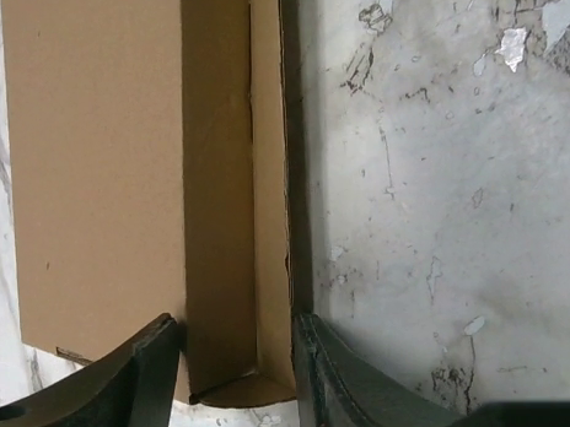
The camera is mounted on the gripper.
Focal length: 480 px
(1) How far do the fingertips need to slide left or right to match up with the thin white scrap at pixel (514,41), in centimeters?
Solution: 6.7 centimeters right to line up with the thin white scrap at pixel (514,41).
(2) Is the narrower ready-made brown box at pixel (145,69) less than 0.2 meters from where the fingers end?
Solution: Yes
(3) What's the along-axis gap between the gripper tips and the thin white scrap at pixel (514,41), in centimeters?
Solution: Approximately 2.9 centimeters.
